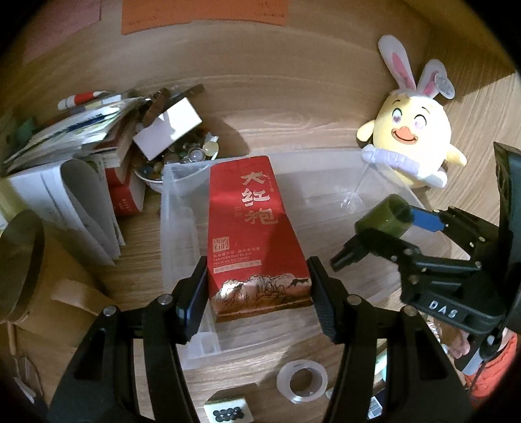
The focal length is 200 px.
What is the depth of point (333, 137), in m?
0.347
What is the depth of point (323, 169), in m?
0.230
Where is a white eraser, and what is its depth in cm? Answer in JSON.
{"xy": [181, 118], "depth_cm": 18.0}
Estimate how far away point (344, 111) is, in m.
0.308
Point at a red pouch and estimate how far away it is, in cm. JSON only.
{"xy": [257, 267], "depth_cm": 10.2}
